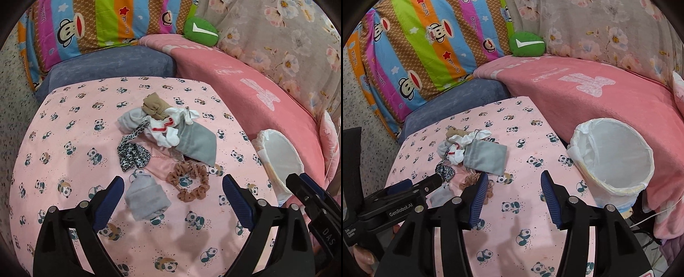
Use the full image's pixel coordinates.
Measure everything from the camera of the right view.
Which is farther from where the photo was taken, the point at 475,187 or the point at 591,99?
the point at 591,99

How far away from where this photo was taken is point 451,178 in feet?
0.968

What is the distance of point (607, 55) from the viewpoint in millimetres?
618

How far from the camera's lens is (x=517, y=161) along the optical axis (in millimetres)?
301

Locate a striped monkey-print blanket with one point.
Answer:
(417, 47)

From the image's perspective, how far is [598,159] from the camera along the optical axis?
16.44 inches

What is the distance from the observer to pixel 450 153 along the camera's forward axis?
291 mm

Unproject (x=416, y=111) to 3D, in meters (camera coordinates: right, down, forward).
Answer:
(-0.725, -0.242, 0.765)

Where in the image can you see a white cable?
[650, 217]

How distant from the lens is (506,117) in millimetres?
437

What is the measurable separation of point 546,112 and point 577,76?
245 millimetres

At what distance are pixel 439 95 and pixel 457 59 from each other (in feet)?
1.038

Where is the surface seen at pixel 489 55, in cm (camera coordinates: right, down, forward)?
(-21.8, -77.2, 97.0)

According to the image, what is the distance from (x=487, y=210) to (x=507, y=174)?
0.288ft

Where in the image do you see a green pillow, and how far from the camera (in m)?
(527, 43), 0.967 m

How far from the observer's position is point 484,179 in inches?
4.31

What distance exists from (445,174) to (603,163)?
52.6 cm

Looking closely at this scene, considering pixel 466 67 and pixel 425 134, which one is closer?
pixel 425 134

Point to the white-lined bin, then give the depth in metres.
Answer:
(614, 157), 0.368 metres

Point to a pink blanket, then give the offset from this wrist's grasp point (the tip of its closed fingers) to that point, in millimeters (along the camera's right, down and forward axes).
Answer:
[598,89], offset (325, -244, 275)

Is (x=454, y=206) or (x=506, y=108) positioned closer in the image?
(x=454, y=206)

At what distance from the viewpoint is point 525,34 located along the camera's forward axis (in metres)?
0.951
